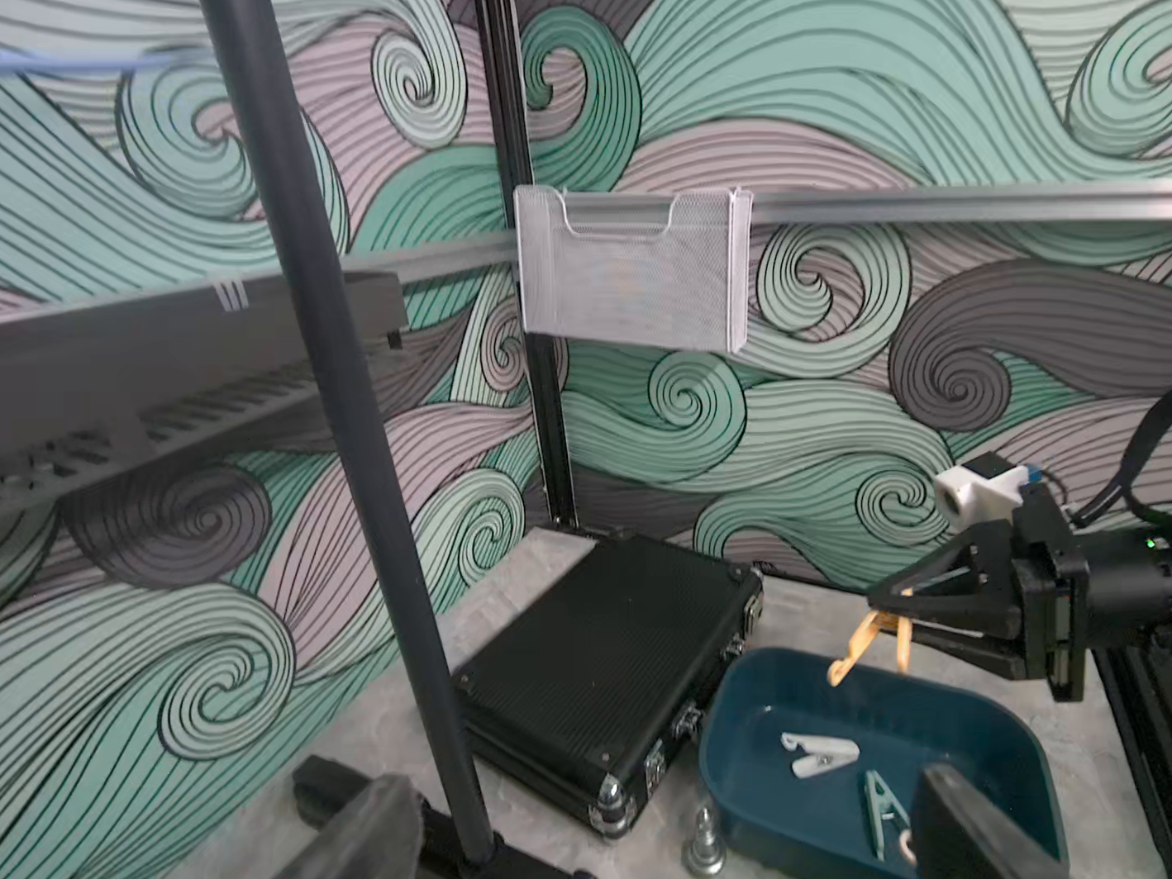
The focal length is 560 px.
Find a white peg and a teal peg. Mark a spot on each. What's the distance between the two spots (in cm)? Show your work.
White peg: at (818, 754), depth ≈ 48.2 cm
Teal peg: at (884, 812), depth ≈ 43.8 cm
Gap in the image plane ≈ 4.6 cm
Depth gap = 48.2 − 43.8 = 4.4 cm
Distance = √(gap in the image plane² + depth gap²) = √(4.6² + 4.4²) = 6.4 cm
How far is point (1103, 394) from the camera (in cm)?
56.4
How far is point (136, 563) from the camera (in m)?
0.420
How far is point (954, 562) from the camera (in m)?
0.327
